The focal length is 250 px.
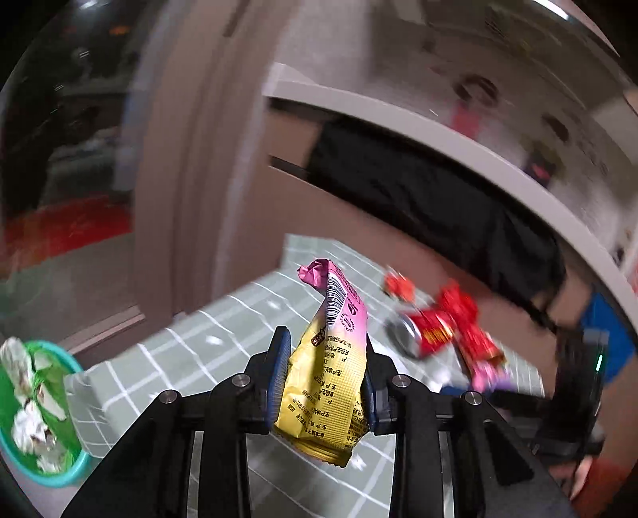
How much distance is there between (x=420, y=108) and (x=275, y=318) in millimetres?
1059

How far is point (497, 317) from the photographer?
438mm

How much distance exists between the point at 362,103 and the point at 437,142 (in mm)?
177

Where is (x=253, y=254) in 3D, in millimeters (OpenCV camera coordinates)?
(-204, -45, 729)

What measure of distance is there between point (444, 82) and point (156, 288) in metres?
1.360

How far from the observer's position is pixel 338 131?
49.5cm

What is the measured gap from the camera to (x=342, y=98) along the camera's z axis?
1.454 feet

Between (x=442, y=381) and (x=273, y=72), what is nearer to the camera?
(x=442, y=381)

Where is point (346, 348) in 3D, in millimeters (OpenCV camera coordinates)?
(10, 30, 89)

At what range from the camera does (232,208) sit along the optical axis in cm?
68.3

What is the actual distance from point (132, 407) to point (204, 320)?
132 mm

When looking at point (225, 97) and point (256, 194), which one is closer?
point (225, 97)

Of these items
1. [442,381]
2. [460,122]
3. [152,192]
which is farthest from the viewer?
[460,122]

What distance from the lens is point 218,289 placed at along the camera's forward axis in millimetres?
834

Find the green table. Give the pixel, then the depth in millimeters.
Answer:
(223, 358), 221 millimeters

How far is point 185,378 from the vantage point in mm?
184

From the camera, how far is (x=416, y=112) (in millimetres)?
855

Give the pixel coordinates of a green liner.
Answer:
(58,430)

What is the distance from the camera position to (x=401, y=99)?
86.2cm
